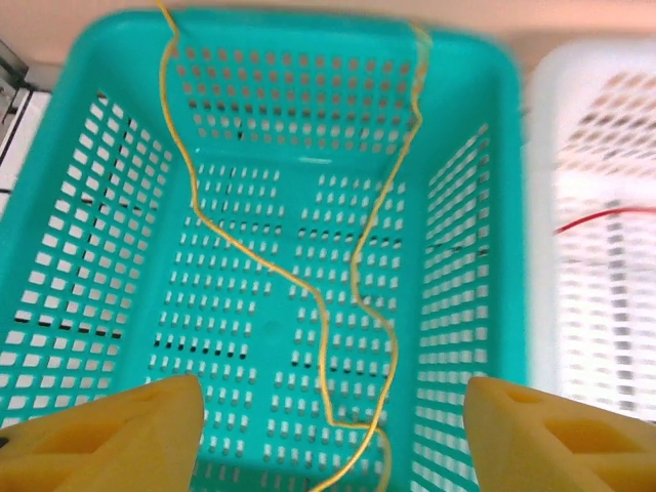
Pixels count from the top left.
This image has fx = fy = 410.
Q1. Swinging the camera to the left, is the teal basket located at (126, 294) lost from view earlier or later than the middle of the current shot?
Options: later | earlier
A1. later

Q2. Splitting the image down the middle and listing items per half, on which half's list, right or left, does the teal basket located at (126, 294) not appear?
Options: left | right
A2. right

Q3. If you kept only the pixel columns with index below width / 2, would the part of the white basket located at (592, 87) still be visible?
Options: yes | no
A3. no

